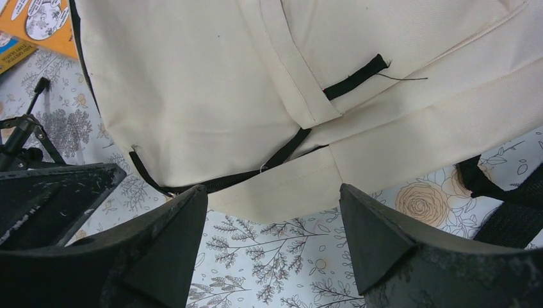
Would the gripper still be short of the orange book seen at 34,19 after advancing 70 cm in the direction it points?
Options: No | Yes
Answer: No
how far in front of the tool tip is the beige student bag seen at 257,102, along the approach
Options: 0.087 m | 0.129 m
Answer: 0.129 m
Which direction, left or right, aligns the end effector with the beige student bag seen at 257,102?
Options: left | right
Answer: left
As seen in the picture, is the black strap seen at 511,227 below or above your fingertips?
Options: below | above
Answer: below
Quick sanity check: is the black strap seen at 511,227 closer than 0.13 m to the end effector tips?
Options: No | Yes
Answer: No
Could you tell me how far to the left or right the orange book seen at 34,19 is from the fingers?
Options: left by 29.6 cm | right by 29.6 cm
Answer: left by 29.6 cm
